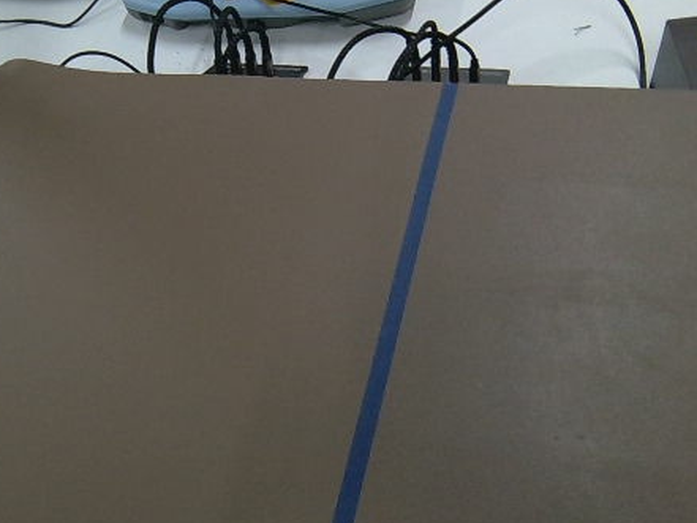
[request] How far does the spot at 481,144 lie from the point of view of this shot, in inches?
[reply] about 18 inches
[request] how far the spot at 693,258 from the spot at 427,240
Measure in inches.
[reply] about 5 inches
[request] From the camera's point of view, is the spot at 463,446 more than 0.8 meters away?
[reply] no
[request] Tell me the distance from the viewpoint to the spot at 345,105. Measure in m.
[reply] about 0.49 meters
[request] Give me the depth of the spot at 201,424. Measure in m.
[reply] about 0.38 meters
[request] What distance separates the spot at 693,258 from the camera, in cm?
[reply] about 39 centimeters
